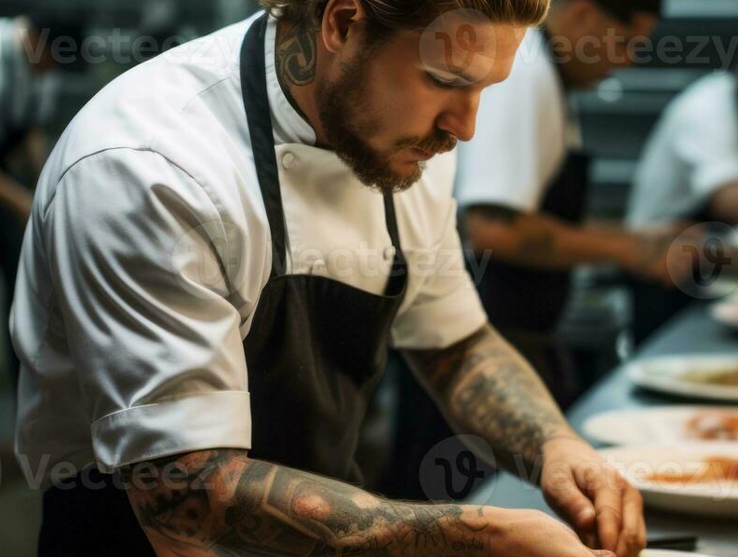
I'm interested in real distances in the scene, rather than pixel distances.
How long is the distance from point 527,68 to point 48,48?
3.17 metres

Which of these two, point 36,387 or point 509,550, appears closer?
point 509,550

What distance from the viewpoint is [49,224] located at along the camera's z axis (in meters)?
1.34

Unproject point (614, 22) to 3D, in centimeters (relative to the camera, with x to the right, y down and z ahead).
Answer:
(65, -68, 324)

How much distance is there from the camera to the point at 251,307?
142 cm

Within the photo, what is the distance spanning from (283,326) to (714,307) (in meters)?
2.25

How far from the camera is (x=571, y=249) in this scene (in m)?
3.26

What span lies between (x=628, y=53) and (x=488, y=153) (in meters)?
0.56

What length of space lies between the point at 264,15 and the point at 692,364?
1499 millimetres

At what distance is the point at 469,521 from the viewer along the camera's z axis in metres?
1.24

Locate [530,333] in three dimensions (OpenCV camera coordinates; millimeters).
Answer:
(462, 158, 3495)

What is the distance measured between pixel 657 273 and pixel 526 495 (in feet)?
6.11

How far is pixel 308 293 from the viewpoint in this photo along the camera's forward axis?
1.51 m

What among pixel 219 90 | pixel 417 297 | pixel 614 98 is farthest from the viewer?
pixel 614 98

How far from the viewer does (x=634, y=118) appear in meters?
6.55

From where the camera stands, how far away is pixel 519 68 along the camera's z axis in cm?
315

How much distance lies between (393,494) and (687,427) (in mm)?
1595

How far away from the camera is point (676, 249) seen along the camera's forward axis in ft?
12.0

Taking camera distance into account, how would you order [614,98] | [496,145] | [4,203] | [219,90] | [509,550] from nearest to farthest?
[509,550] < [219,90] < [496,145] < [4,203] < [614,98]

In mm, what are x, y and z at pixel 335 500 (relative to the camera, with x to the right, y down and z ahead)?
(-33, 223, 1242)

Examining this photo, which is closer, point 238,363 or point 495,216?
point 238,363

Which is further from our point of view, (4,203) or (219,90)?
(4,203)

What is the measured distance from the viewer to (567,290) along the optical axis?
3.59 metres
